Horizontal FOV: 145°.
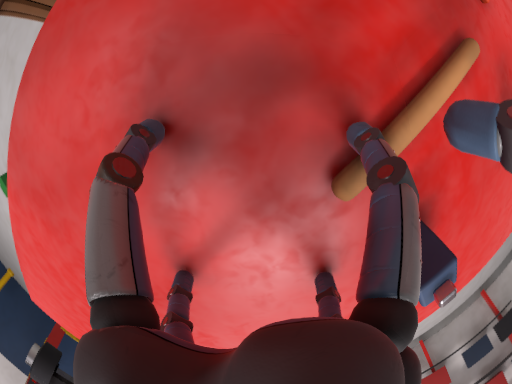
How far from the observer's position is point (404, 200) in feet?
0.202

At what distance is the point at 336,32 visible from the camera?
10.7 cm

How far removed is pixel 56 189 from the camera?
0.163 metres

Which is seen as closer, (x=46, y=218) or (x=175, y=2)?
(x=175, y=2)

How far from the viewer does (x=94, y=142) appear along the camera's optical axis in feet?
0.465

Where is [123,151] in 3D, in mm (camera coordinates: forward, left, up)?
(83, 65, 20)

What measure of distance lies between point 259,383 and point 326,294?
181 mm

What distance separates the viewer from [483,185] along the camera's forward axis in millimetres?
158

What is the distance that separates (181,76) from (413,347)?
5728 mm

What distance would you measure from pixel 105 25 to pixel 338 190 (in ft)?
0.792

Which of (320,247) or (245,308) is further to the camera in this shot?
(245,308)

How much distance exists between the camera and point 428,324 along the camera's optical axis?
7.891 ft

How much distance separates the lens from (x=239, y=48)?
11.6 cm

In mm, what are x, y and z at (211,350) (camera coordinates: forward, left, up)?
(45, 13, -46)

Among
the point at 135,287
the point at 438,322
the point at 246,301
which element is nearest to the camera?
the point at 135,287

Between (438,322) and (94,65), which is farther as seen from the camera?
(438,322)

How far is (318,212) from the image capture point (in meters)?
0.172

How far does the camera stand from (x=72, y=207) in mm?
173

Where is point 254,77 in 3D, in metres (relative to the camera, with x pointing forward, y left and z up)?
(0.125, 0.001, 0.080)

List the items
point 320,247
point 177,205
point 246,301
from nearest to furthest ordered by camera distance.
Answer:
point 177,205
point 320,247
point 246,301

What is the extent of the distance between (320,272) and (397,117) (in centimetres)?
17.3

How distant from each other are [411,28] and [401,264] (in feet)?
0.630

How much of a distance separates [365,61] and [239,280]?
0.243 m
